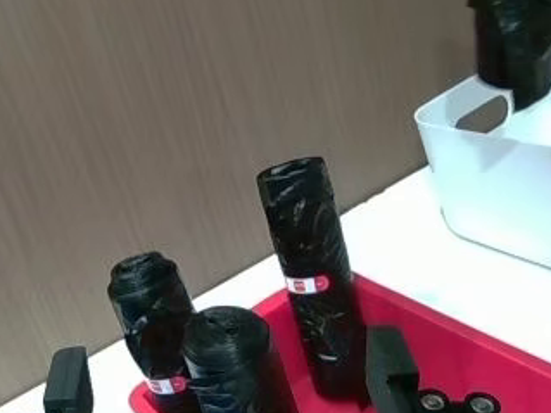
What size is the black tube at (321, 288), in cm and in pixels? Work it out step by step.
Physical span ≈ 16.3 cm
Opposite edges: (288, 163), (351, 398)
Apparent span = √((351 − 288)² + (398 − 163)²) = 243 px
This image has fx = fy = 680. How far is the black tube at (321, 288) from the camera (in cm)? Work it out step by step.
Distance = focal length × physical span / apparent span = 680 × 16.3 / 243 = 45.6 cm
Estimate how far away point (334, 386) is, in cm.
45.2
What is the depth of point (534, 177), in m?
0.49
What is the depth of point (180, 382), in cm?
38.6
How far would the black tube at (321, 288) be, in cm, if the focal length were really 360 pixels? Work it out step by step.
Distance = focal length × physical span / apparent span = 360 × 16.3 / 243 = 24.1 cm
